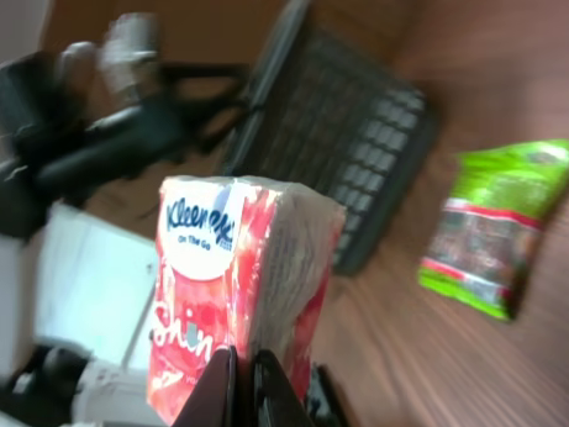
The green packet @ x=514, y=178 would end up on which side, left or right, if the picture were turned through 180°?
left
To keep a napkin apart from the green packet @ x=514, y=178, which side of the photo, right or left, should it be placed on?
left
